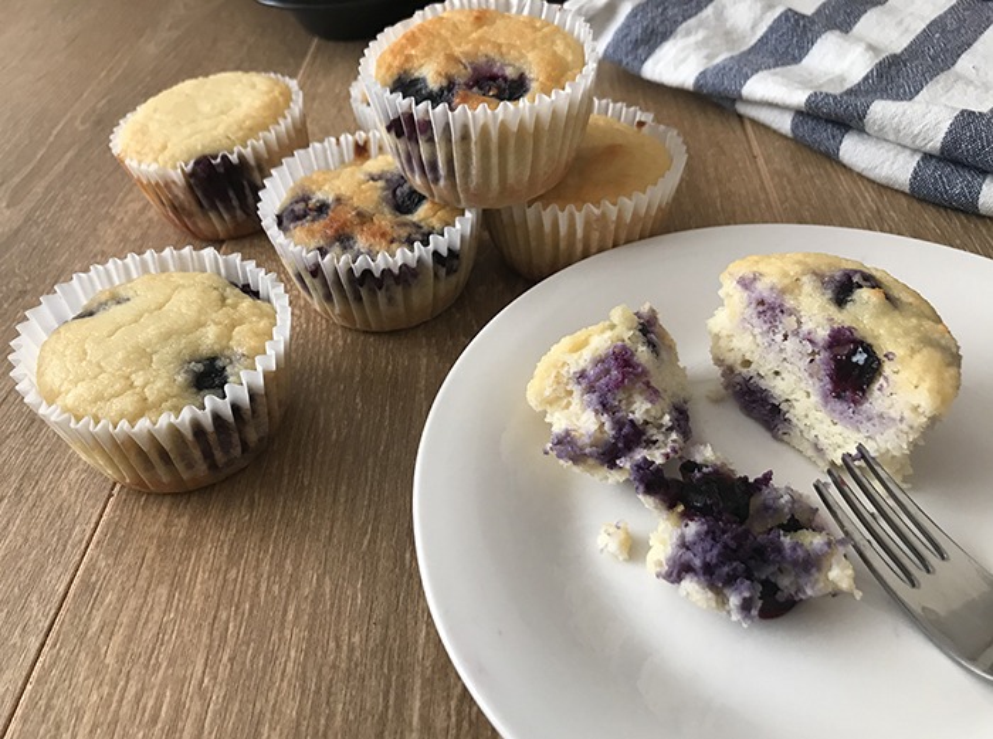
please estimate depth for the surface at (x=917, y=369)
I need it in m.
0.293 m
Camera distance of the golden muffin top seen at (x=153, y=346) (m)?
0.319 m
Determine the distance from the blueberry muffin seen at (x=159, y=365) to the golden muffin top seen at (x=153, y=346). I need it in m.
0.006 m
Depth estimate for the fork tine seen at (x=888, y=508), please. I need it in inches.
11.4 in
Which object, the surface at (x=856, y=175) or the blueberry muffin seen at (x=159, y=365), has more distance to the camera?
the surface at (x=856, y=175)
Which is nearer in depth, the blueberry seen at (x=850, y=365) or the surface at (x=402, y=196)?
the blueberry seen at (x=850, y=365)
